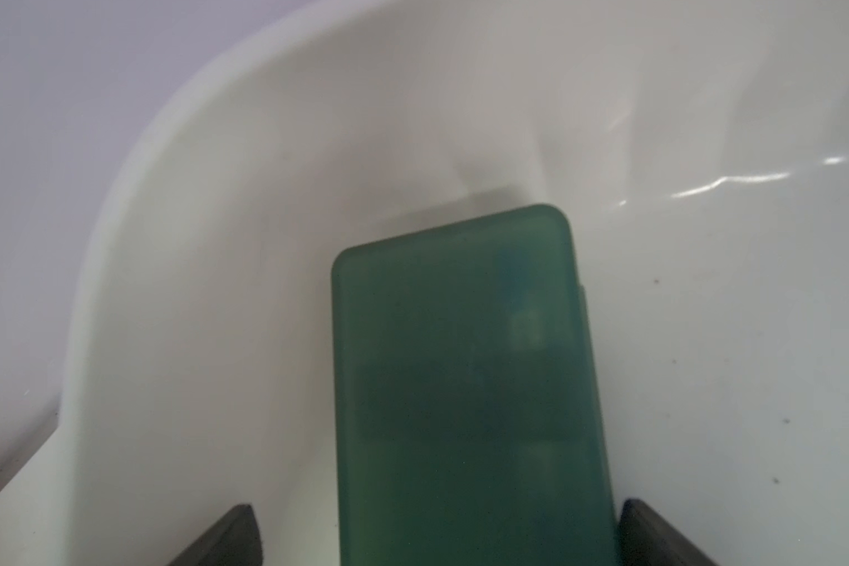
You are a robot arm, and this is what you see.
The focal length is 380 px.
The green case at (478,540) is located 0.015 meters from the end effector's fingertips.
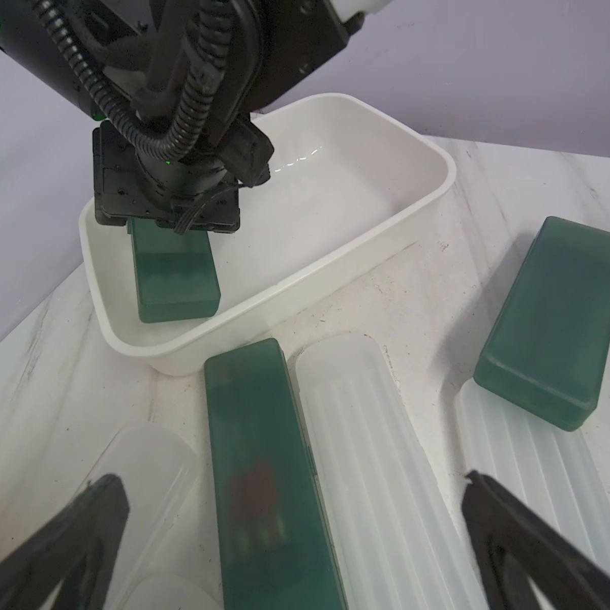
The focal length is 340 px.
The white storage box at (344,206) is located 0.371 meters from the end effector's fingertips.
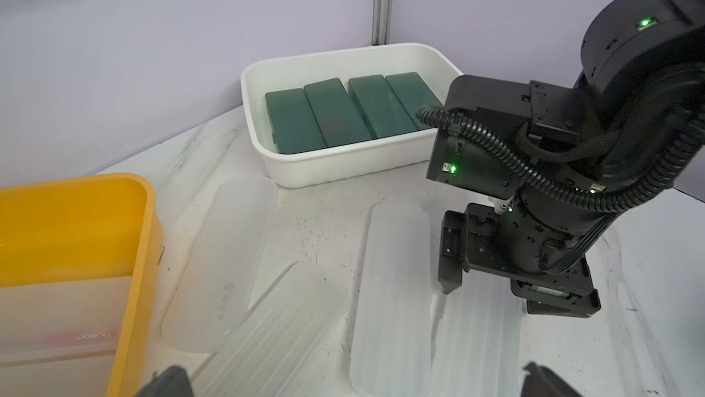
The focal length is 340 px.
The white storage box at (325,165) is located 0.360 meters from the end effector's fingertips.
